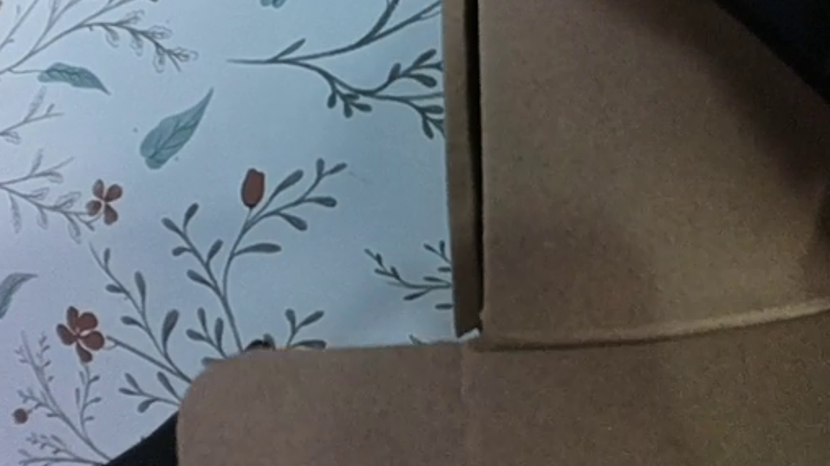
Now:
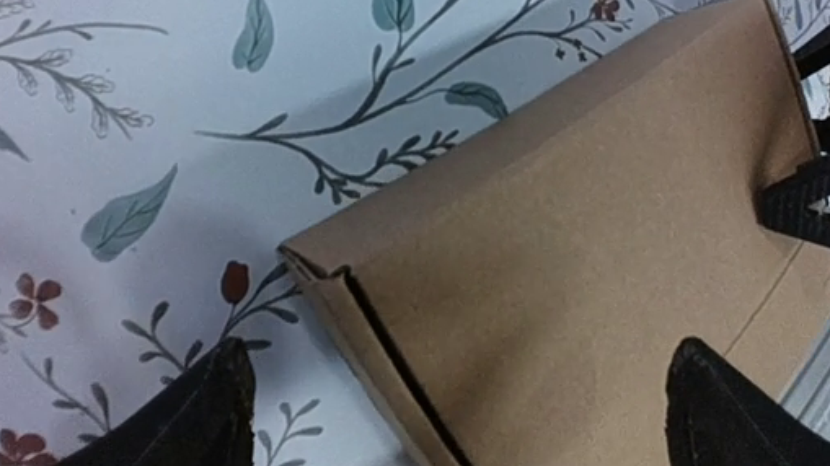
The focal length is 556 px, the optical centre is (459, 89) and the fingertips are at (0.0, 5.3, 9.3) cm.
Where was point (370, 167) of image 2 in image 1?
[383, 81]
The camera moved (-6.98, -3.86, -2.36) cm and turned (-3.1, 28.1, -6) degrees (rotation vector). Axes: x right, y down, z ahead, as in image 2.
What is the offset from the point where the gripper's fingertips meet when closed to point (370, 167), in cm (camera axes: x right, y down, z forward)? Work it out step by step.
Match in image 1: (383, 81)
Lens distortion: small
Without the rotation = (383, 81) rotated by (3.1, -28.1, 6) degrees = (60, 19)
Parallax in x = 60 - 370 = -310 px
Pixels from centre = 60 - 459 = -399 px
Depth = (focal length · move right - pixels from centre · move ahead) / parallax = (556 · (-6.98) - (-399) · (-2.36)) / (-310) = (-3880.88 - 941.64) / (-310) = -4822.52 / (-310) = 15.6 cm
Right of the camera = (x - centre x) · depth / focal length = (370 - 459) · 15.6 / 556 = -2.5 cm
Down from the camera = (y - centre y) · depth / focal length = (167 - 89) · 15.6 / 556 = 2.2 cm
From the fingertips = (right, down, depth) - fingertips = (-2.5, 2.2, 15.6) - (0.0, 5.3, 9.3) = (-2.5, -3.1, 6.3) cm
Between the fingers? no
